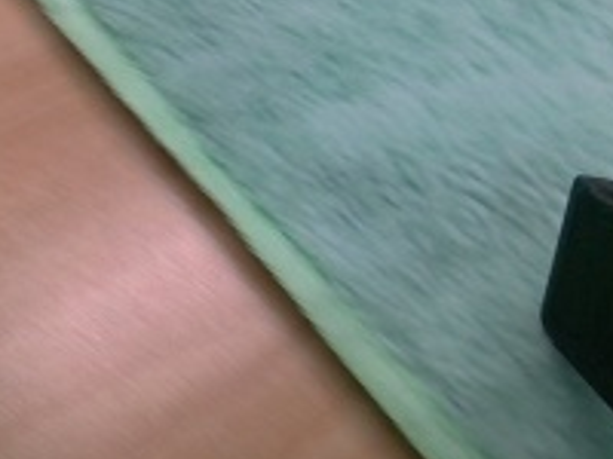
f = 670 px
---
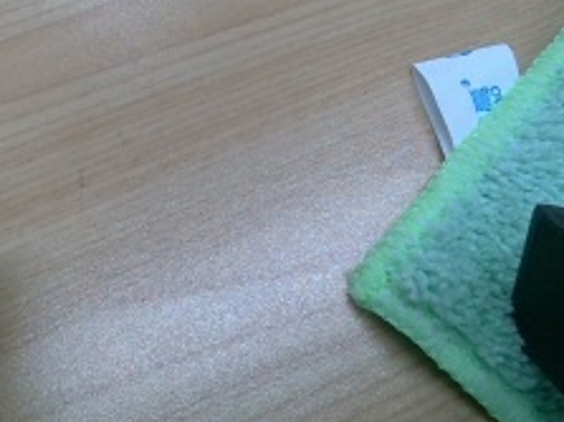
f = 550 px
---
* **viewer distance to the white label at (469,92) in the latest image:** 4.8 inches
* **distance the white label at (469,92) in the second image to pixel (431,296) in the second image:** 2.1 inches
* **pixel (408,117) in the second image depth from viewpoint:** 4.7 inches
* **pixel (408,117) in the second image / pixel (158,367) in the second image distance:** 2.8 inches
